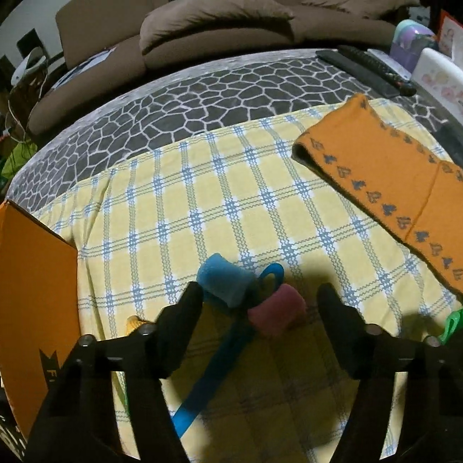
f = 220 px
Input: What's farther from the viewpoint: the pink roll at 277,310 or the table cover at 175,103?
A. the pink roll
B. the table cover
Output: B
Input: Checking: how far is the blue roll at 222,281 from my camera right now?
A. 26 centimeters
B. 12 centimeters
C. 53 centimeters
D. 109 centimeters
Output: B
